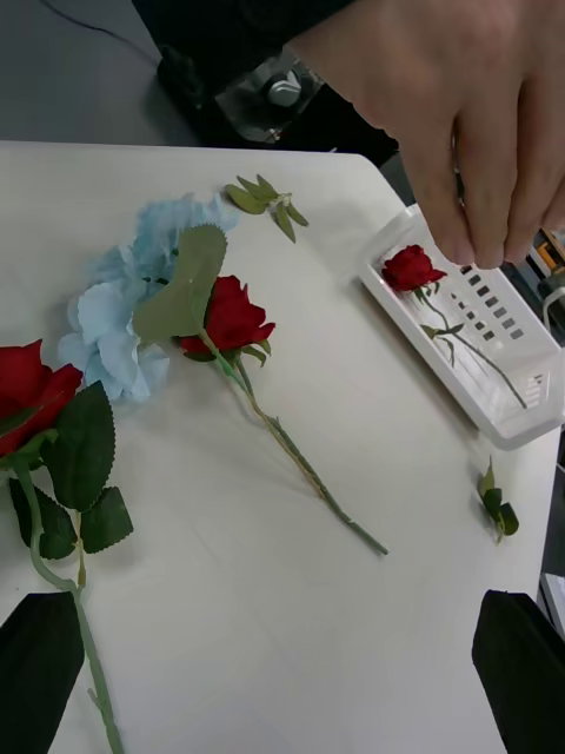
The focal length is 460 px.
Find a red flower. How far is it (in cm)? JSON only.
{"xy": [411, 268], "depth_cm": 70.0}
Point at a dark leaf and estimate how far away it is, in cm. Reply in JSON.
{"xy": [82, 454], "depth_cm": 26.1}
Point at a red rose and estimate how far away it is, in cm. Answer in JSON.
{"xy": [230, 318], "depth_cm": 39.0}
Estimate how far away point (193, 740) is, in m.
0.273
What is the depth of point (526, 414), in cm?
69.2
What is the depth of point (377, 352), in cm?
63.4
